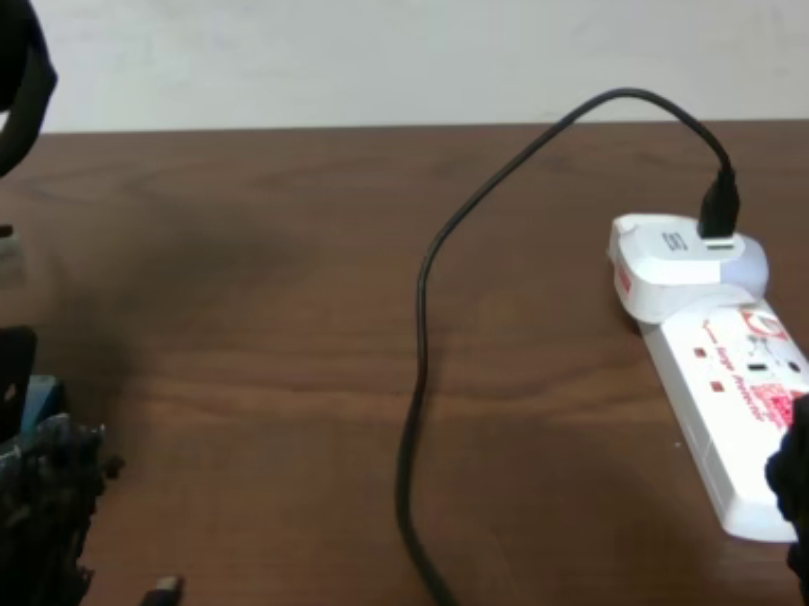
Along the camera's viewing axis, the white adapter at (735, 371) is 29.9 cm out.
The lateral offset of the white adapter at (735, 371) from the gripper fingertips is 13.6 cm right.
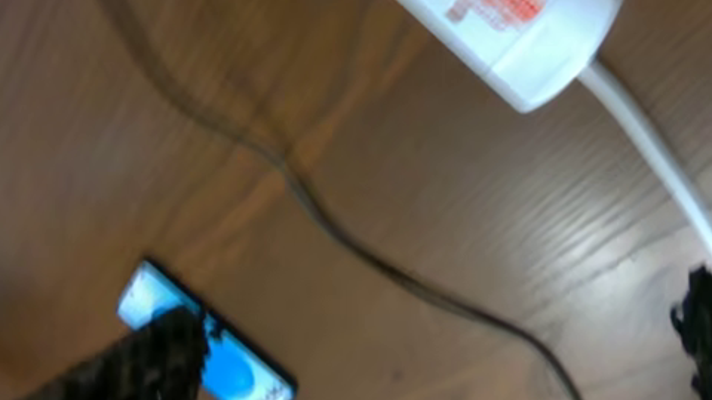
Along the camera's viewing axis, the phone is 38.6 cm out.
The lateral offset of the phone from the gripper fingertips is 14.0 cm left.
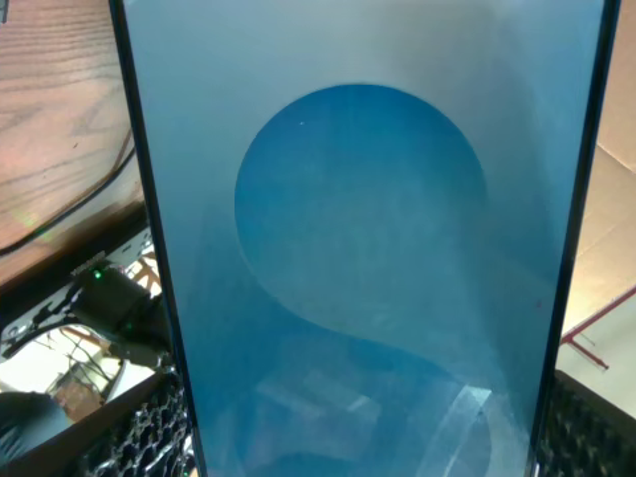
Along the camera's viewing axis, the slim black-framed teal-screen phone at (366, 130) is 7.2 cm out.
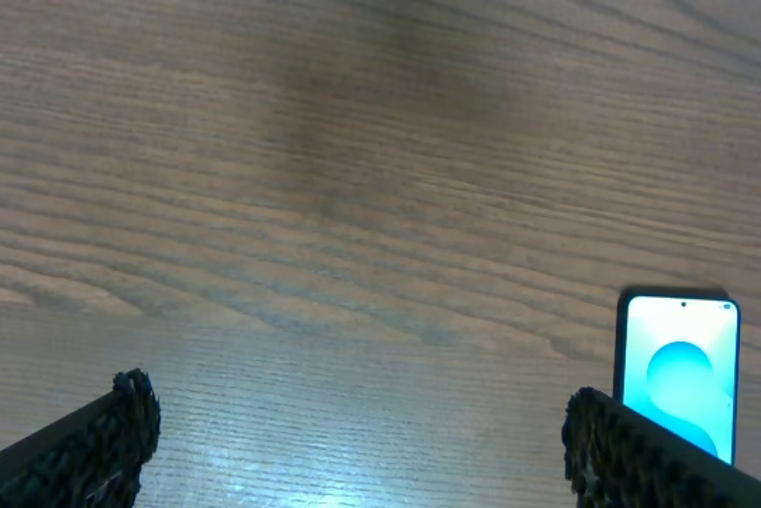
Along the camera's viewing axis, the phone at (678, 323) is 27.6 cm out.
